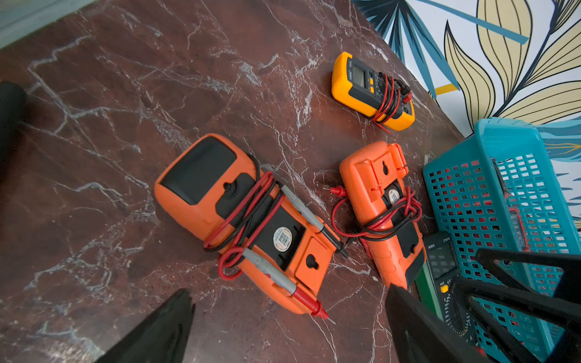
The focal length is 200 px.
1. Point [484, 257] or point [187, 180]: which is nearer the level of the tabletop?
Point [187, 180]
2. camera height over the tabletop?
21.5 centimeters
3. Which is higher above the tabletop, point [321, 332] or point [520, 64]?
Point [520, 64]
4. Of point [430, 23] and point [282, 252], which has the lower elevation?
Point [282, 252]
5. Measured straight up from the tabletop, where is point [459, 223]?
4.3 centimeters
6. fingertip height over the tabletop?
12.1 centimeters
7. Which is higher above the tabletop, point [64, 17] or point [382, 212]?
Point [382, 212]
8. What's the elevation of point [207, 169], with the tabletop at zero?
4.4 centimeters
